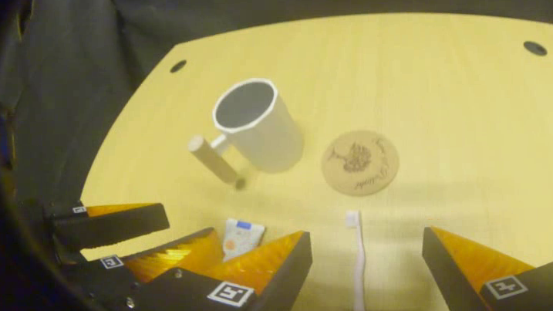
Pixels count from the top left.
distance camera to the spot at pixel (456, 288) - 75 millimetres
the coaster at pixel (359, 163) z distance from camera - 272 millimetres
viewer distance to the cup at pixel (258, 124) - 235 millimetres
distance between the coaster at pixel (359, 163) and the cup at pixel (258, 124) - 126 millimetres
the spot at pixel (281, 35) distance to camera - 536 millimetres
